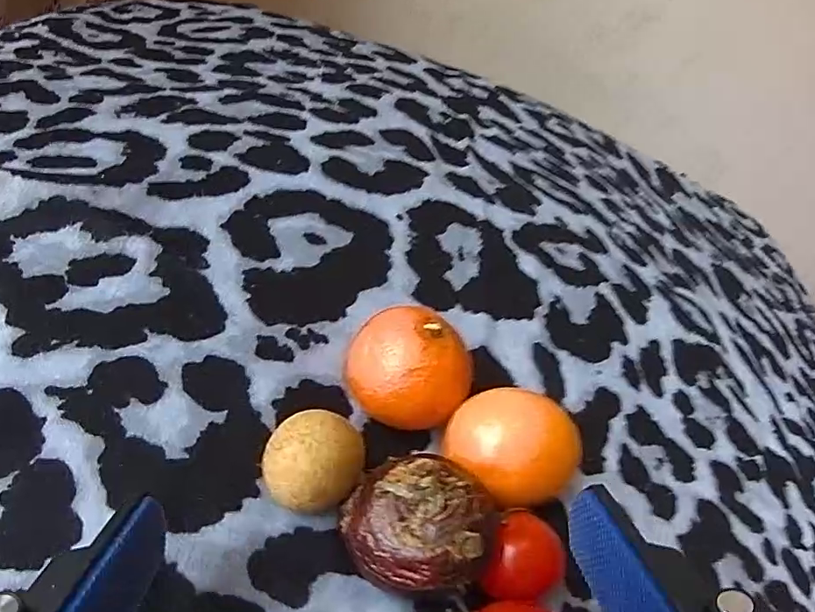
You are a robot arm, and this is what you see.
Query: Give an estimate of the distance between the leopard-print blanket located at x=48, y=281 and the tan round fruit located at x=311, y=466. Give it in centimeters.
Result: 11.5 centimeters
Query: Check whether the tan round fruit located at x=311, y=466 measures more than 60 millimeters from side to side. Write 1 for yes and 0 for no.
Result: 0
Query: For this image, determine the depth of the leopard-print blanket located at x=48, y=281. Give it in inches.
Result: 6.5 inches
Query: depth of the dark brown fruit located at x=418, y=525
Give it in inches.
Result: 5.0 inches
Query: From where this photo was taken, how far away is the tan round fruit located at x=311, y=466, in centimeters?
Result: 13.3 centimeters
